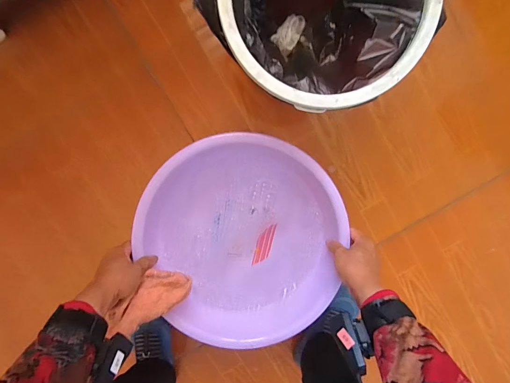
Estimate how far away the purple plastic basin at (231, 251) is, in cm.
58.6
